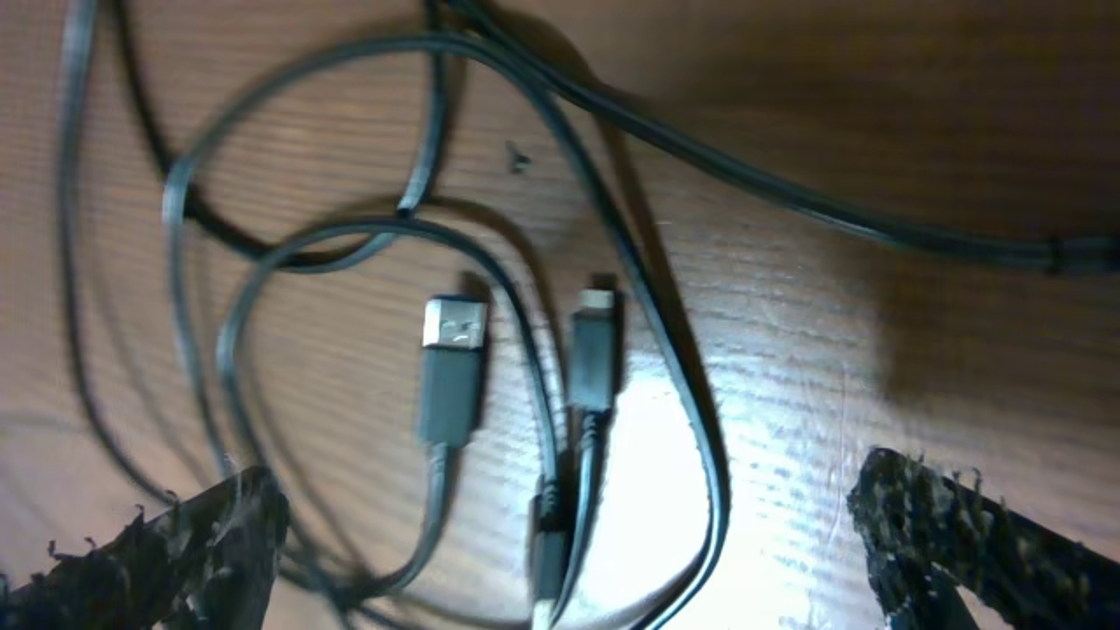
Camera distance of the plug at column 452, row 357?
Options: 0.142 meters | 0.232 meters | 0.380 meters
0.142 meters
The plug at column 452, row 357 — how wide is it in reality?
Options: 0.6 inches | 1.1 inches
0.6 inches
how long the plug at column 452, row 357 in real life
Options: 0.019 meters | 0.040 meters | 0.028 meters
0.040 meters
